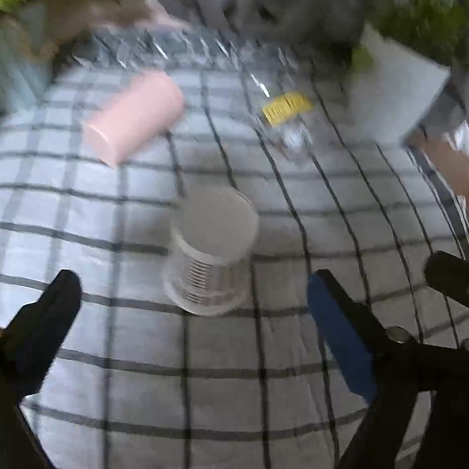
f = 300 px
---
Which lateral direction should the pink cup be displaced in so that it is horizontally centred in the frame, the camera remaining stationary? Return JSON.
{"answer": "right"}
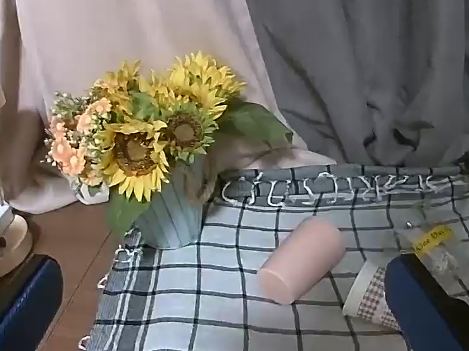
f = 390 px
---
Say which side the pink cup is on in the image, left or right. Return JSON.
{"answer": "right"}
